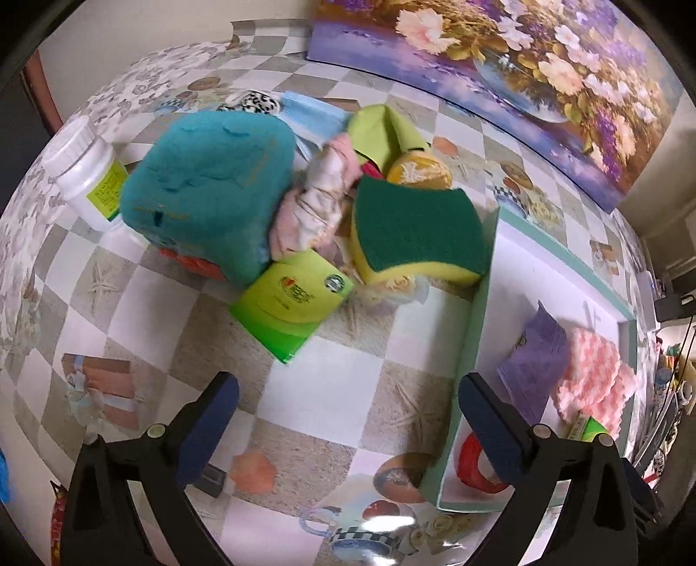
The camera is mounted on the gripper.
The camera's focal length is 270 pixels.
How long would a straight line from the surface at (x=247, y=294) to the surface at (x=234, y=431) be?
A. 8.7 cm
B. 31.4 cm
C. 16.6 cm
D. 59.7 cm
A.
I need to know which is nearer the camera, the surface at (x=226, y=376) or the surface at (x=266, y=277).
A. the surface at (x=266, y=277)
B. the surface at (x=226, y=376)
B.
Tell me the distance between the camera and the surface at (x=247, y=294).
A. 127.6 cm
B. 30.5 cm
C. 14.9 cm
D. 62.4 cm
C.
